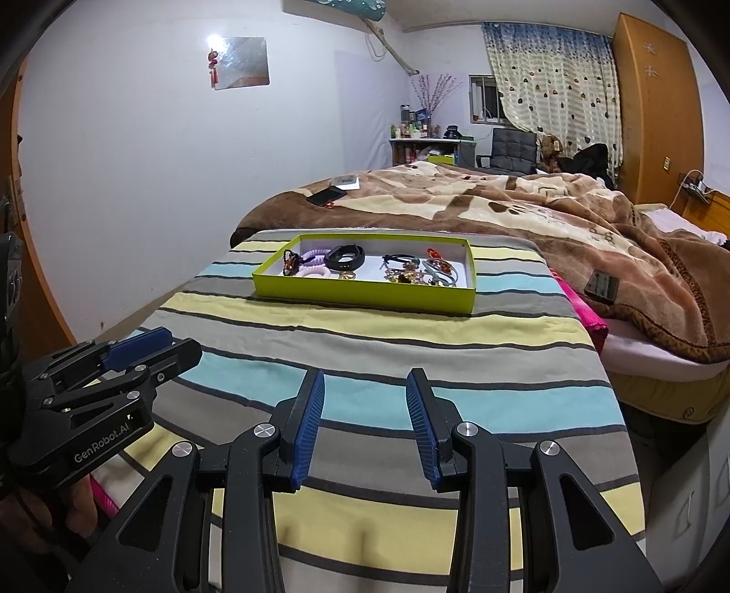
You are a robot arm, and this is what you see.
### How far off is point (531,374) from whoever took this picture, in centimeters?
approximately 21.3 centimeters

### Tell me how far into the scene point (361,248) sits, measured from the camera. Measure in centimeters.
approximately 42.3 centimeters

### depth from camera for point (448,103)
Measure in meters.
approximately 2.206 meters

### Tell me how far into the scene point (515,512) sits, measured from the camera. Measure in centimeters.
approximately 12.0 centimeters

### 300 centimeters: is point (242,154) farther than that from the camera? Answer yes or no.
no

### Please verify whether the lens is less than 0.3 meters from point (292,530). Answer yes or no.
yes

